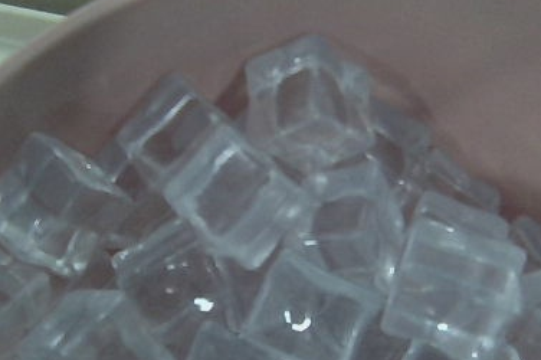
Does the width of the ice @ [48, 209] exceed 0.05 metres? No.
